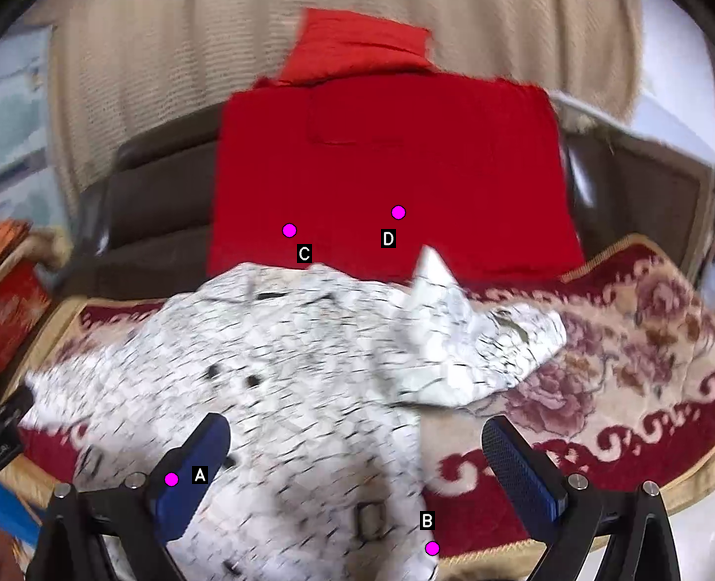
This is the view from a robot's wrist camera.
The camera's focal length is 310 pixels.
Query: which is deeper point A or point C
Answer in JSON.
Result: {"result": "point C"}
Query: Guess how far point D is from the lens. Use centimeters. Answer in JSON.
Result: {"result_cm": 65.2}
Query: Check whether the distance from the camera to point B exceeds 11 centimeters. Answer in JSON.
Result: {"result": true}
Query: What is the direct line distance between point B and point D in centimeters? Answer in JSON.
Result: {"result_cm": 61.1}
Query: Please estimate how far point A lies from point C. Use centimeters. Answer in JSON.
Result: {"result_cm": 63.9}
